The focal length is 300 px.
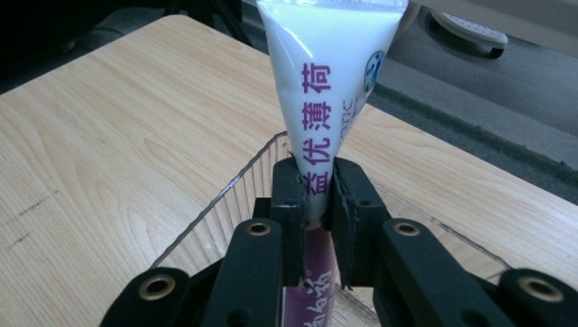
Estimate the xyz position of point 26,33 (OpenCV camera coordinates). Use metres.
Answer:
(-0.983, -0.488, 1.107)

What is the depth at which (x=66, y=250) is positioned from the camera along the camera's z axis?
214 millimetres

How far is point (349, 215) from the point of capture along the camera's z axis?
0.254ft

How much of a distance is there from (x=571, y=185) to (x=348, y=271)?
1370mm

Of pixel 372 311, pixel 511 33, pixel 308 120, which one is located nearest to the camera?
pixel 308 120

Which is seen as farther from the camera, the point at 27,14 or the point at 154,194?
the point at 27,14

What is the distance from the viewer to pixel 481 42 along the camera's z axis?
4.731 feet

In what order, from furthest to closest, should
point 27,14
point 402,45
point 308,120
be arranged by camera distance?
point 402,45 → point 27,14 → point 308,120

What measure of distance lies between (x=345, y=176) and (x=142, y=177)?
0.717 feet

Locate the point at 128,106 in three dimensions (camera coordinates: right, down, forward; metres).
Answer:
(-0.165, -0.058, 0.304)

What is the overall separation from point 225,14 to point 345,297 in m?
1.307

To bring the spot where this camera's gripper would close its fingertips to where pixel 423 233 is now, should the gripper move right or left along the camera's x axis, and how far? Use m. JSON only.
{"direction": "right", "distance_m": 0.022}

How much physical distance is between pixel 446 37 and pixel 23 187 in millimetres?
1845

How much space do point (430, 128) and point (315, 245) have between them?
1.214 metres

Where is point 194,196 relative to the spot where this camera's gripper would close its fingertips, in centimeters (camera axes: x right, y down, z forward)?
(-8.7, 2.2, 13.5)

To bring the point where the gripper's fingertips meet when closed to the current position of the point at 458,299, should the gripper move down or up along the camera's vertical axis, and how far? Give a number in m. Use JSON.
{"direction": "down", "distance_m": 0.017}

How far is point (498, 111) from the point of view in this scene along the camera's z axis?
1247mm

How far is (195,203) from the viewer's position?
0.243m

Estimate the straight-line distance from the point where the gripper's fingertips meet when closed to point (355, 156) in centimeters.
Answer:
18.3

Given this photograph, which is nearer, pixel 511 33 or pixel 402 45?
pixel 511 33

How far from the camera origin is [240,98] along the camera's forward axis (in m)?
0.323

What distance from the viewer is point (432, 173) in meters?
0.279

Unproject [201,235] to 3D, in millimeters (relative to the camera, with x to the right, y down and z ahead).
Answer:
(-37, 30, 124)

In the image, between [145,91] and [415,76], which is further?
[415,76]

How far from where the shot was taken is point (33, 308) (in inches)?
7.51

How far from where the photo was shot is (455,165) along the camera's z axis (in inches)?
11.27

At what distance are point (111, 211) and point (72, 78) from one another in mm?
187
